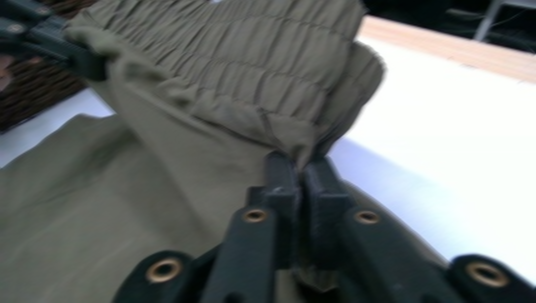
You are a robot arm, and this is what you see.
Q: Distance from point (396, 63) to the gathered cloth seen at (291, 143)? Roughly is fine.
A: Looks like 27 cm.
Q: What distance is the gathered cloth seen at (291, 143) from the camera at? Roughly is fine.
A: It's 10 cm away.
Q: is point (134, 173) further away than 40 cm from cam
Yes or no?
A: No
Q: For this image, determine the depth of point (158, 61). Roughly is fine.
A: The camera is 16 cm from point (158, 61).
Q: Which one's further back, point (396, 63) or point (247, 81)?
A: Point (396, 63), by depth.
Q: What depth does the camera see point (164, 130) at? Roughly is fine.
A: Somewhere near 14 cm.
